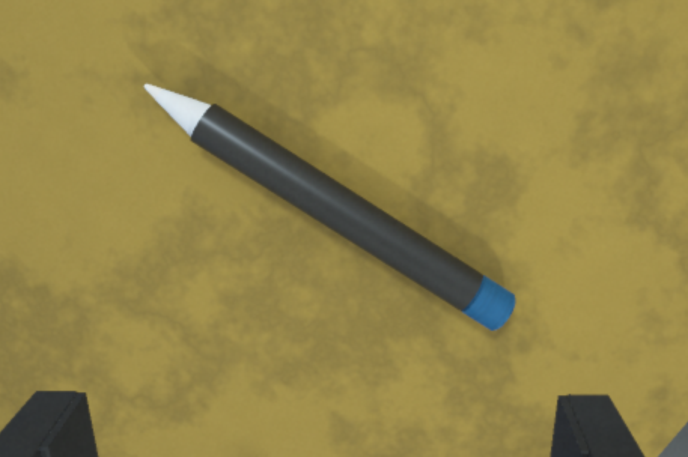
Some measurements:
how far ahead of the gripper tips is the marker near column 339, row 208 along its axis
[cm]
9.2 cm
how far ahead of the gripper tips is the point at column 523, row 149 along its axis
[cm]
10.2 cm
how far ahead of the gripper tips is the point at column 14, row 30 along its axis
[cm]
11.9 cm
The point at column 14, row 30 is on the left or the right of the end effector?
Left
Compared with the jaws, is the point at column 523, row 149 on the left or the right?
Right
